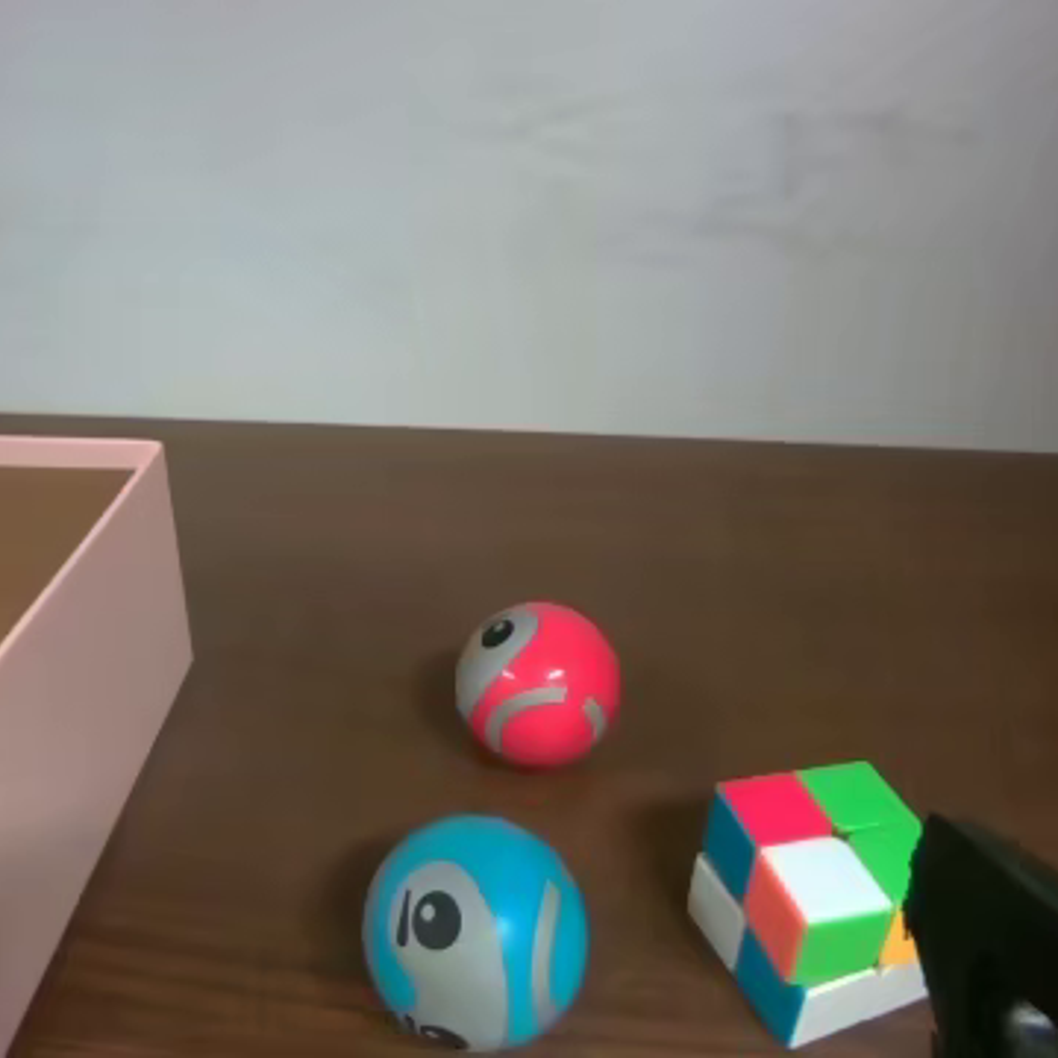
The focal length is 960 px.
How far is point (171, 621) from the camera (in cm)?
38.2
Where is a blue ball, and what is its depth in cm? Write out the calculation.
Location: (477, 906)
Endpoints: (365, 934), (586, 934)
Size in pixels = 586 - 365 = 221 px
True size: about 5.6 cm
Depth = focal length * true size / size in pixels = 960 * 5.6 / 221 = 24.3 cm
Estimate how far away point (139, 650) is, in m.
0.345
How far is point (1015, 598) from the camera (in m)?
0.454
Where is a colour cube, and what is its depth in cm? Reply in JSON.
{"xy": [809, 839], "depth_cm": 25.9}
